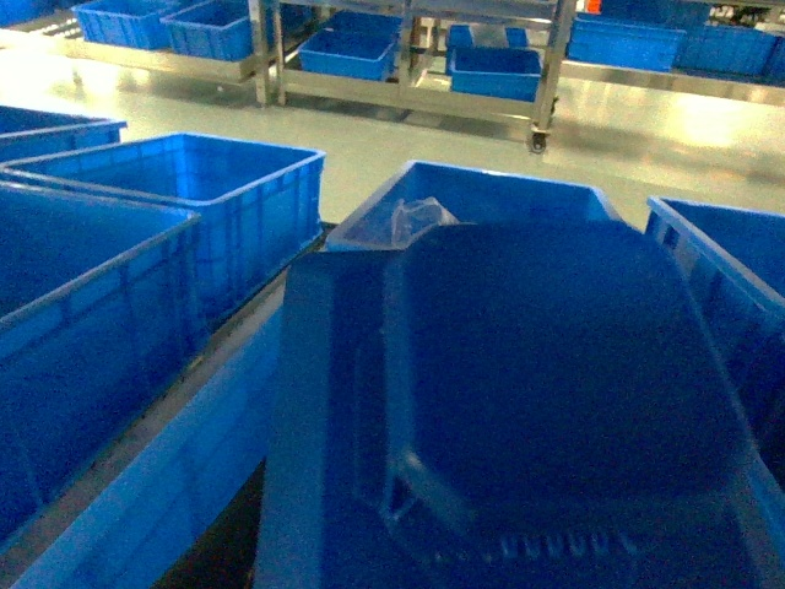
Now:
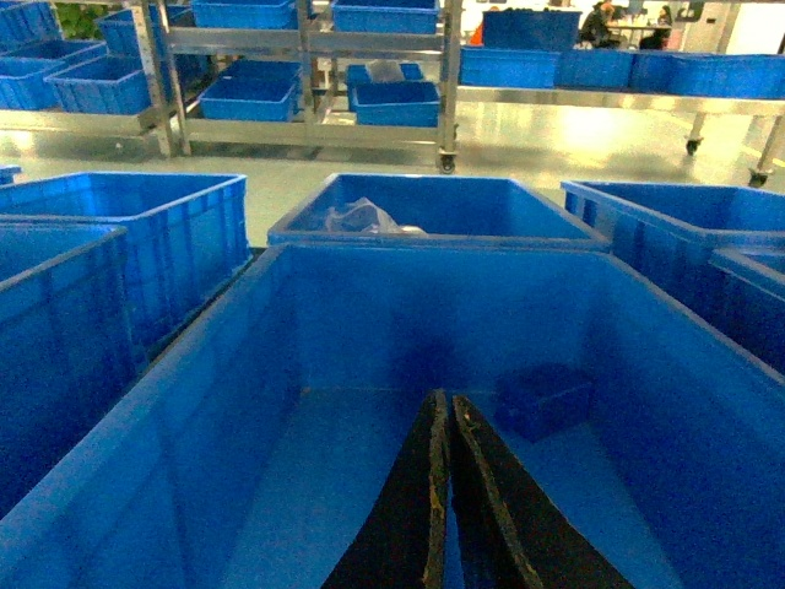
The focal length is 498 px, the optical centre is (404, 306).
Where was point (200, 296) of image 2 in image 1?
[265, 272]
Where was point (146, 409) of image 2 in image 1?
[174, 450]
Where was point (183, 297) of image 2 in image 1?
[249, 274]
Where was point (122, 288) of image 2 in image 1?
[191, 272]
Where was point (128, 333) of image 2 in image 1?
[193, 312]
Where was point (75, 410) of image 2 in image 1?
[139, 382]
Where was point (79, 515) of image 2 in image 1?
[102, 554]
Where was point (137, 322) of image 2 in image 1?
[205, 295]
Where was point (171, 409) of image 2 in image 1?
[199, 444]
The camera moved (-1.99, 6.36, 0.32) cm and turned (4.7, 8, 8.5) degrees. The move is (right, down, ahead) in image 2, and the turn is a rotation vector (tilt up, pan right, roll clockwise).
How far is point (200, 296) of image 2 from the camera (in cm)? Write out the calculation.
Match in image 1: (265, 272)
Lens distortion: small
With the camera's turn undone = (265, 272) rotated by (-4.7, -8, -8.5) degrees = (186, 339)
Disparity in y = 339 - 296 = 43 px
Pixels from centre = 339 - 306 = 33 px
Depth = (focal length × move down - pixels from centre × move ahead) / disparity = (498 × 6.36 - 33 × 0.32) / 43 = (3167.28 - 10.56) / 43 = 3156.72 / 43 = 73.4 cm
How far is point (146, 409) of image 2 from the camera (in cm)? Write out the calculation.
Match in image 1: (174, 450)
Lens distortion: small
With the camera's turn undone = (174, 450) rotated by (-4.7, -8, -8.5) degrees = (105, 551)
Disparity in y = 551 - 409 = 142 px
Pixels from centre = 551 - 306 = 245 px
Depth = (focal length × move down - pixels from centre × move ahead) / disparity = (498 × 6.36 - 245 × 0.32) / 142 = (3167.28 - 78.4) / 142 = 3088.88 / 142 = 21.8 cm
